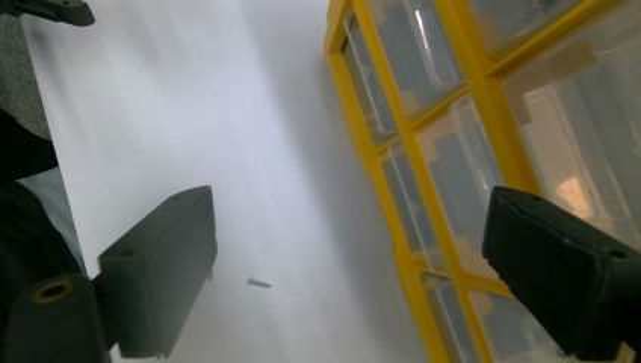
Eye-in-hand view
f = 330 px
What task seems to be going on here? Picking up small hardware, perhaps to sort it
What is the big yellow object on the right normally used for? It is normally used for storing small parts and keeping them sorted.
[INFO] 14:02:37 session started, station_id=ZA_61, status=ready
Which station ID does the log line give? The station ID in the log line is ZA_61.
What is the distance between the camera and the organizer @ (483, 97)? About 16.4cm.
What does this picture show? A dark two-fingered gripper is over a white surface with a small screw on it, next to a yellow-framed organizer with clear compartments.
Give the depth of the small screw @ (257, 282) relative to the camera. About 33.8cm.
